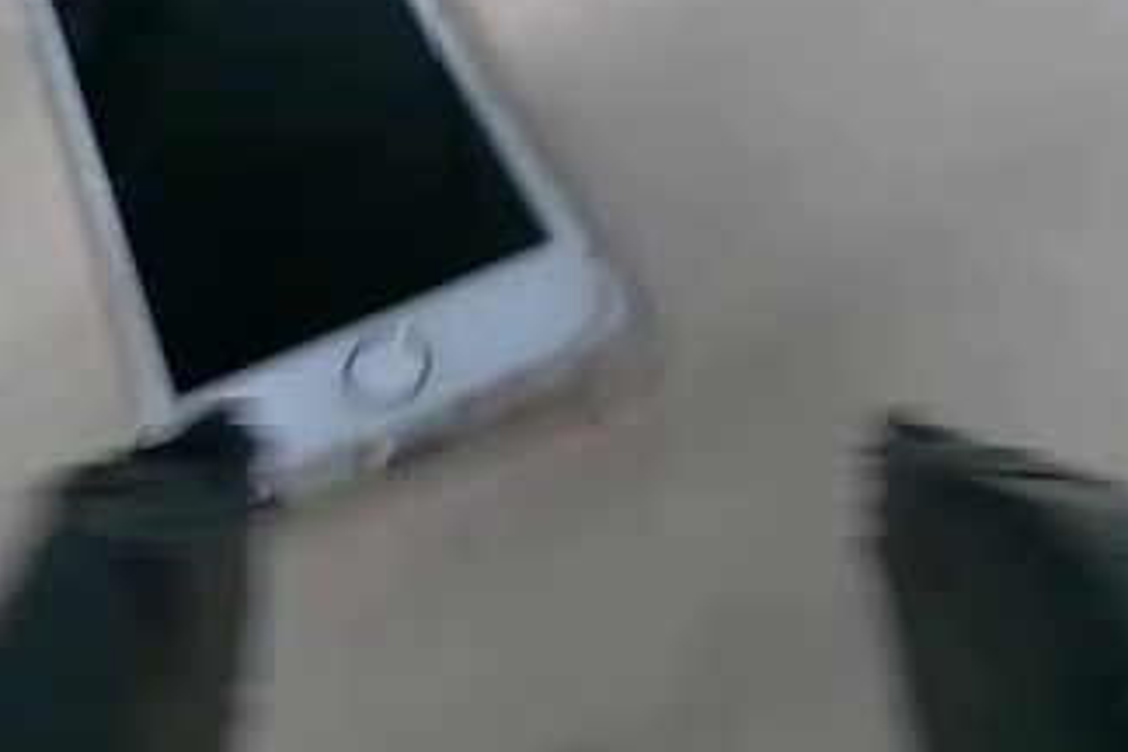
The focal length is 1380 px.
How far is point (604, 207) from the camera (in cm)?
17.3
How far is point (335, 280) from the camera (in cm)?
17.4
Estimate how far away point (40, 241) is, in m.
0.20
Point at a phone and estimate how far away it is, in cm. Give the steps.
Pixel: (346, 255)
Opposite edges: (98, 236), (479, 82)
Size in the image = sqrt((479 - 98)^2 + (236 - 82)^2) = 411 px
True size: about 5.6 cm
Distance = focal length * true size / size in the image = 1380 * 5.6 / 411 = 18.8 cm
